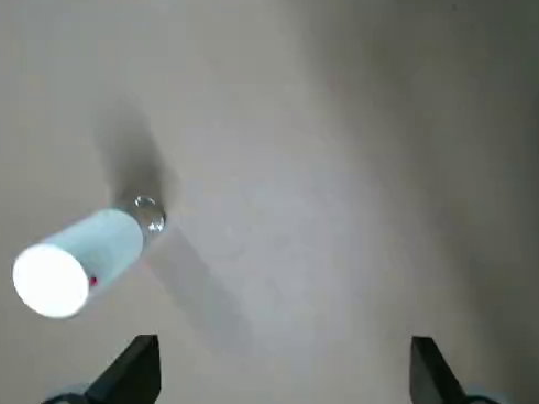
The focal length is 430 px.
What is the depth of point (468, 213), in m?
0.50
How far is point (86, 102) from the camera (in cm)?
47.6
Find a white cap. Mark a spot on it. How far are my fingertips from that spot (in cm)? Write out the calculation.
Where the fingertips would meet: at (288, 342), depth ≈ 15.6 cm
White cap: at (51, 281), depth ≈ 33.4 cm
Forward = object depth - fingertip depth = 33.4 - 15.6 = 17.8 cm
Right of the fingertips ≈ -19.7 cm
Down from the fingertips ≈ 1.0 cm
Total distance = sqrt(forward^2 + right^2 + down^2) = sqrt(17.8^2 + (-19.7)^2 + 1.0^2) = 26.6 cm
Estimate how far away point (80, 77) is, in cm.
46.9
